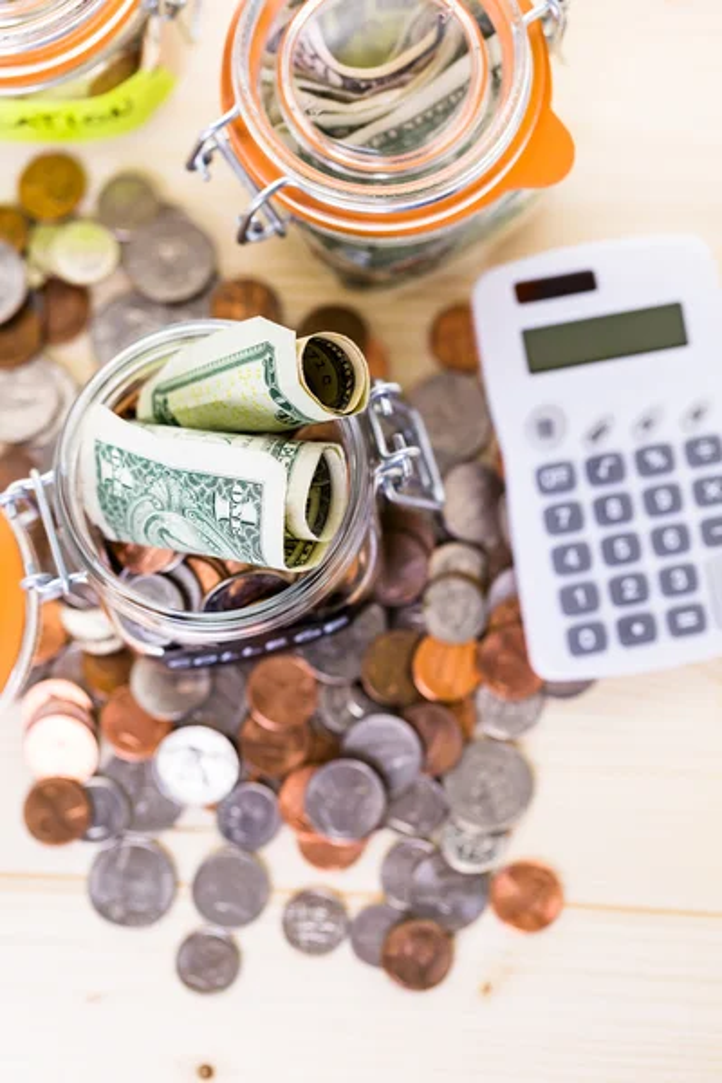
The copper penny at pixel (390, 668) sits 18.1 inches from the camera.
In reality, the coin at pixel (490, 786) is 0.9 inches wide.
The real width of the copper penny at pixel (390, 668) is roughly 0.8 inches.
